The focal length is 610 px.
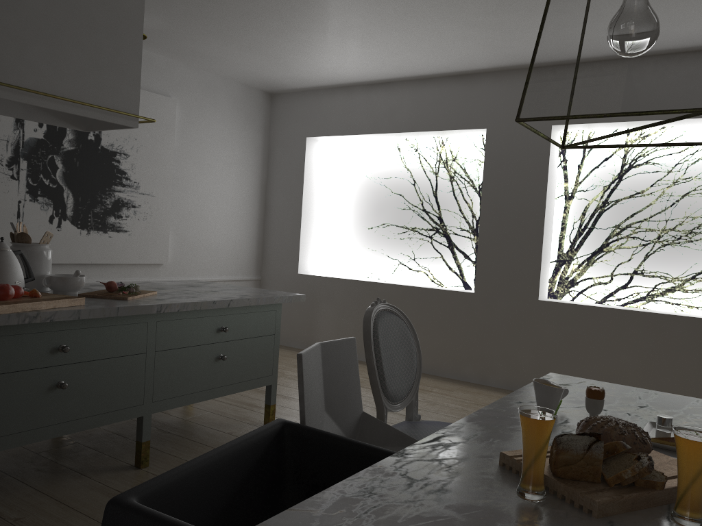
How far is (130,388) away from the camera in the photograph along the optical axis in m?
2.52

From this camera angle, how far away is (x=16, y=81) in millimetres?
2312

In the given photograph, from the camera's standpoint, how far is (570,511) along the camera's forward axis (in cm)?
109

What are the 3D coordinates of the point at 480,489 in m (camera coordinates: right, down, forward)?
(0.25, 0.43, 1.16)

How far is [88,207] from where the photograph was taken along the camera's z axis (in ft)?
14.0

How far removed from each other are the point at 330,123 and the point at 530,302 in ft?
7.77

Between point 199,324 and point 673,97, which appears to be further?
point 199,324

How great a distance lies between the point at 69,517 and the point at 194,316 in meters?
0.95

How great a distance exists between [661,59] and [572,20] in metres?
0.17

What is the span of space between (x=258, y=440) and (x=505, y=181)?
3598mm

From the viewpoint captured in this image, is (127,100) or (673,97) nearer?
(673,97)

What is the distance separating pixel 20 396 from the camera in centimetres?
214

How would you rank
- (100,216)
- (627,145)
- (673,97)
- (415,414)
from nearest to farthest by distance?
(673,97)
(627,145)
(415,414)
(100,216)

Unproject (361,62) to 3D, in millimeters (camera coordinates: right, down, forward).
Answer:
(80, -1513, 4588)

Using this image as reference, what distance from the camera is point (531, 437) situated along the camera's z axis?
1.11 meters

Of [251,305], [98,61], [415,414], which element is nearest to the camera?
[415,414]

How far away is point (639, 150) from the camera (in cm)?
440

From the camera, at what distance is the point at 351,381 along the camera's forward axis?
72.7 inches

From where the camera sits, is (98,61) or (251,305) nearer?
(98,61)

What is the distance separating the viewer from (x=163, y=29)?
4121mm

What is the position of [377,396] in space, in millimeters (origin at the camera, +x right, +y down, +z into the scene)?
(90, 457, 2071)

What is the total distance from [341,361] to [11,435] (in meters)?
1.24

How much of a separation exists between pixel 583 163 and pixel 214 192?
3046 millimetres
